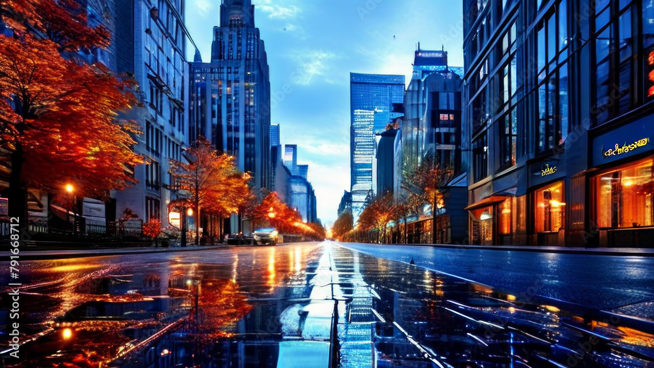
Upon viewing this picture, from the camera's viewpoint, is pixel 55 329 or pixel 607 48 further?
pixel 607 48

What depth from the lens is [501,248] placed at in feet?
79.7

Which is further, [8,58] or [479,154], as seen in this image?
[479,154]

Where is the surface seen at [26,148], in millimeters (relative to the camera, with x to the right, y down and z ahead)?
(-12019, -1412, 16812)

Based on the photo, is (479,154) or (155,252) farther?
(479,154)

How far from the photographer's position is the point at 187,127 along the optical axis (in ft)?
212

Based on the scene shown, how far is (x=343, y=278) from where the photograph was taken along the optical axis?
6.84 metres

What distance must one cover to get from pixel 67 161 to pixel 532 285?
17.9m

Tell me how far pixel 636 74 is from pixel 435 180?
2605 centimetres

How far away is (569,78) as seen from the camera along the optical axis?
25.0 m

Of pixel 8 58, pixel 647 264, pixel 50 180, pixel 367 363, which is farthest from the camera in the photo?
pixel 50 180

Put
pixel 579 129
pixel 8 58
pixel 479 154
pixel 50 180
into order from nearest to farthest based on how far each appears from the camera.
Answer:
1. pixel 8 58
2. pixel 50 180
3. pixel 579 129
4. pixel 479 154

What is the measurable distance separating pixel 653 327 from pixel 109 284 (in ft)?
19.5

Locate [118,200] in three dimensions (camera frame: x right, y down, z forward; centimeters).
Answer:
(-2083, 170, 4191)

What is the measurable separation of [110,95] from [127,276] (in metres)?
13.2

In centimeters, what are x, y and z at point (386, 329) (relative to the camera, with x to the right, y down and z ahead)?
(42, 103, 297)

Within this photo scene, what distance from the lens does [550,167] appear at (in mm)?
27062

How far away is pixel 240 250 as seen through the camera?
1099 inches

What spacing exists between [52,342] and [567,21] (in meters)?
30.1

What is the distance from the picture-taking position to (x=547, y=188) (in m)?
28.5

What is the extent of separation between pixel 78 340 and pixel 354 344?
169 centimetres

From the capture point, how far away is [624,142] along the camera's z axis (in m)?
19.9

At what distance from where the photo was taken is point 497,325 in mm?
3164
